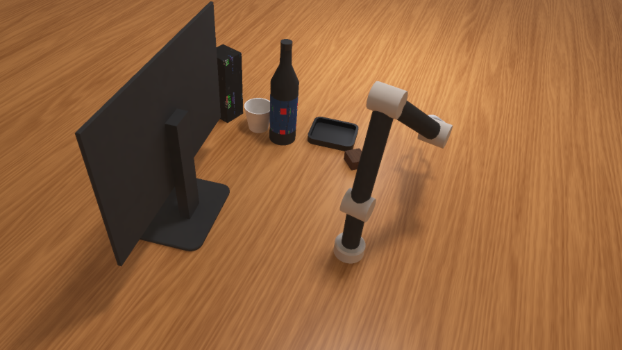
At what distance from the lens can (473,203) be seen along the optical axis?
4.047ft

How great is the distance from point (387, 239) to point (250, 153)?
453 mm

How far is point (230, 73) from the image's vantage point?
51.77 inches

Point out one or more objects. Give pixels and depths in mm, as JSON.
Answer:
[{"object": "monitor", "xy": [158, 146], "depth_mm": 928}, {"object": "cup", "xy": [255, 119], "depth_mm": 1344}, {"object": "box", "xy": [230, 82], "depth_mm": 1333}, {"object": "block", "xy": [352, 158], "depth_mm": 1288}]

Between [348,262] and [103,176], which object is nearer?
[103,176]

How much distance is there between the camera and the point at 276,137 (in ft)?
4.384

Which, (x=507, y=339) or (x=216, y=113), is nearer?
(x=507, y=339)

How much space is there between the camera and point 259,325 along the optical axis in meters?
0.932

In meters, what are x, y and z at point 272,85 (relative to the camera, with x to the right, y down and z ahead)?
(-0.101, -0.235, 1.238)

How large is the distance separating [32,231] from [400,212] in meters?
0.860

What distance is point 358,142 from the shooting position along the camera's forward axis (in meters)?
1.388

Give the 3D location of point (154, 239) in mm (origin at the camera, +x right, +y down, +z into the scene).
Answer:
(-350, 143, 1057)

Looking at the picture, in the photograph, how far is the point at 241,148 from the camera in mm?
1329

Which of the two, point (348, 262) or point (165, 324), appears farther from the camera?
point (348, 262)

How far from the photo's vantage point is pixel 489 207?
122.9 cm

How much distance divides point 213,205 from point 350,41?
1.015 meters

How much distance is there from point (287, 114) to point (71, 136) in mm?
601

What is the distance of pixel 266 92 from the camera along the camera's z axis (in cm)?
155.2
